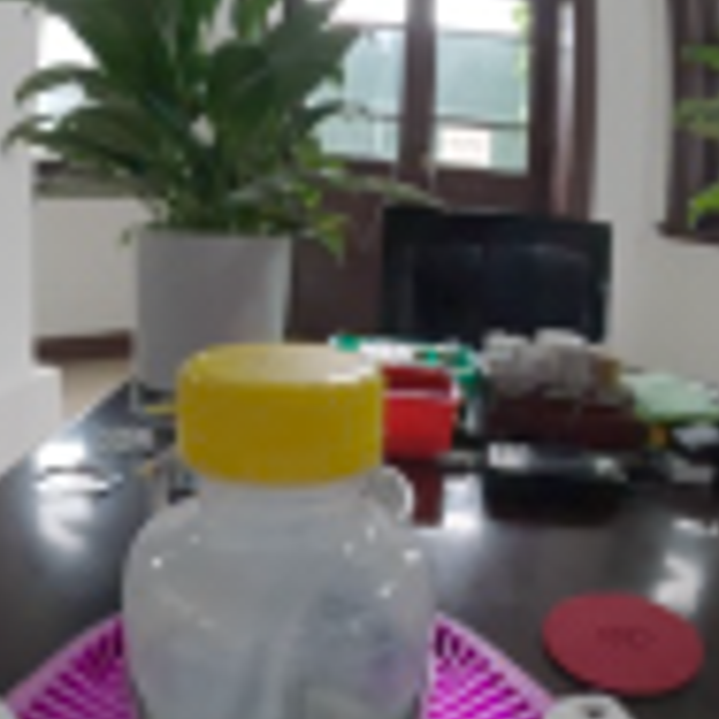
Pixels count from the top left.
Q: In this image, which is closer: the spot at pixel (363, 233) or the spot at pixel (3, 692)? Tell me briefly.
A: It's the spot at pixel (3, 692).
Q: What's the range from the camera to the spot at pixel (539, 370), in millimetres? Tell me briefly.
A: Roughly 611 mm.
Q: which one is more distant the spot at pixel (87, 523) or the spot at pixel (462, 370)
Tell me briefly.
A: My answer is the spot at pixel (462, 370).
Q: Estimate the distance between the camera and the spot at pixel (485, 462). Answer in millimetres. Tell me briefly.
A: That's 508 mm.
